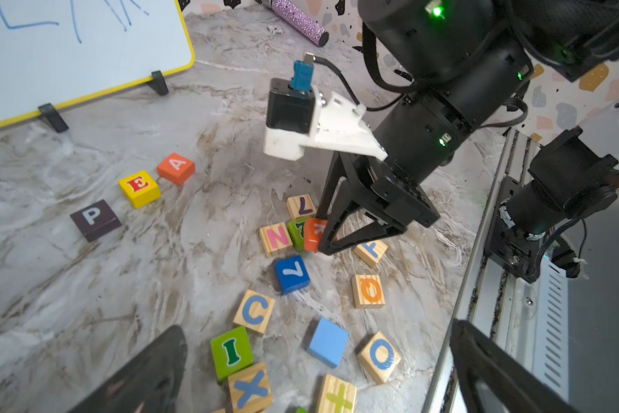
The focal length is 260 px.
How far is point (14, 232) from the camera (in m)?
0.249
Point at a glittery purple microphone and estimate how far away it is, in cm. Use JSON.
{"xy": [276, 2], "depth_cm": 68.4}
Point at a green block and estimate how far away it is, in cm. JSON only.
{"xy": [229, 346], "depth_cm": 22.0}
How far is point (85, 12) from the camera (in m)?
0.326
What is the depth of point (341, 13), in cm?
74.8
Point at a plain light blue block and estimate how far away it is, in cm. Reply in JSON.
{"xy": [329, 341], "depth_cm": 24.4}
